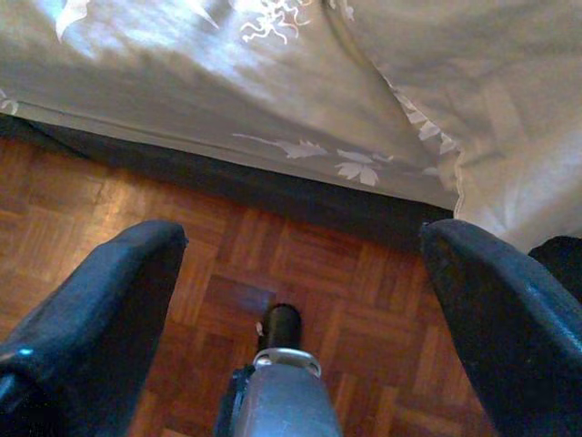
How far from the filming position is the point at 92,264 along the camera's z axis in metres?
0.069

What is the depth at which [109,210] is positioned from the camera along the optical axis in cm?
71.3

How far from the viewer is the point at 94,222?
718 mm

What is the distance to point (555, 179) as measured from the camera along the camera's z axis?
0.170 meters

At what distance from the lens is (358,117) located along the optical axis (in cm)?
28.0

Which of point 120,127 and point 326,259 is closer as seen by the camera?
point 120,127

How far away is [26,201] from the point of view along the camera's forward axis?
29.27 inches

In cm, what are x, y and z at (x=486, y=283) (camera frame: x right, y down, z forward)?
(4.0, 1.4, 7.4)

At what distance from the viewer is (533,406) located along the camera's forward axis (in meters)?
0.064

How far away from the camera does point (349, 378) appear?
678 mm

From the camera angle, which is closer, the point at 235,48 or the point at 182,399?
the point at 235,48

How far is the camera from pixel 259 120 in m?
0.315

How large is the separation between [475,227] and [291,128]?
0.240 metres

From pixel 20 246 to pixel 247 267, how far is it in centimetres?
47.7

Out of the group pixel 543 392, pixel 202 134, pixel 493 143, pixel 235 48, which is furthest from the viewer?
pixel 202 134

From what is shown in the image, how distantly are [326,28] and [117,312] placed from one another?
22.7 cm

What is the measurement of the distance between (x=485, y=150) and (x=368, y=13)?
9.8 centimetres

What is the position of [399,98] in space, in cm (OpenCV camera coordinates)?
(7.0, -7.3, 22.8)

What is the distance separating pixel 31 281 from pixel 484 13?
87.3 centimetres

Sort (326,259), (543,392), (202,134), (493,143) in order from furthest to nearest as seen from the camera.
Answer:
1. (326,259)
2. (202,134)
3. (493,143)
4. (543,392)

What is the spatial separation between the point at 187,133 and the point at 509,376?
1.253 feet

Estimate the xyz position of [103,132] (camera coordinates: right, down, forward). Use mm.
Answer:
(-224, -100, 443)

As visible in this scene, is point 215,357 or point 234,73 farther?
point 215,357
